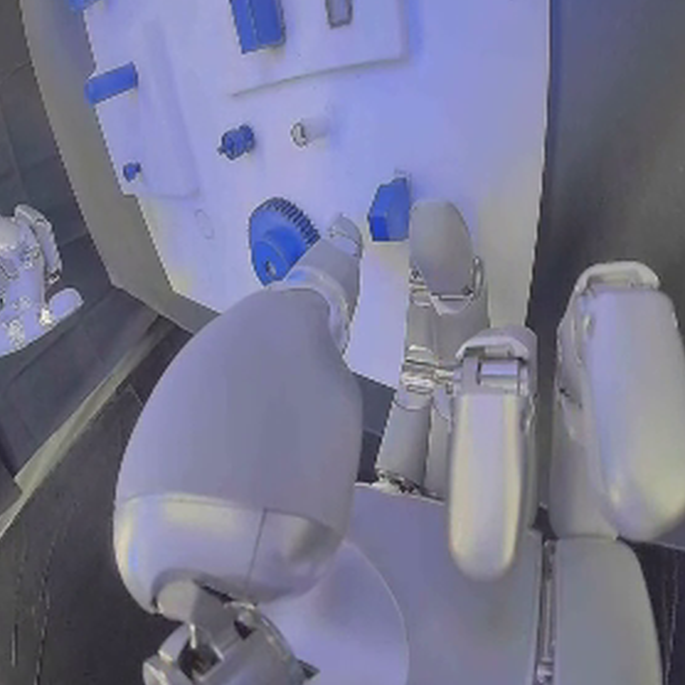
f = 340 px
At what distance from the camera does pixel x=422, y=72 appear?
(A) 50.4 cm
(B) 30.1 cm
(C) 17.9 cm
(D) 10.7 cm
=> D
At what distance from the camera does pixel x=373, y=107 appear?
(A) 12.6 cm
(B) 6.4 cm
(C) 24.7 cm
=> A
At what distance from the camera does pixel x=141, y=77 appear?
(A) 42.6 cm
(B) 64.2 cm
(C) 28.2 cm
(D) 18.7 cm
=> D
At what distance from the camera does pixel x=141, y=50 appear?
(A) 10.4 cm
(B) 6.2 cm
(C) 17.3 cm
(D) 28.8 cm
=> C
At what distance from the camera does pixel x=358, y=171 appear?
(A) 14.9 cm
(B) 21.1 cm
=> A
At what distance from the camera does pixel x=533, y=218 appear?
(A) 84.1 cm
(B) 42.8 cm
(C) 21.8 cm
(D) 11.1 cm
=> D
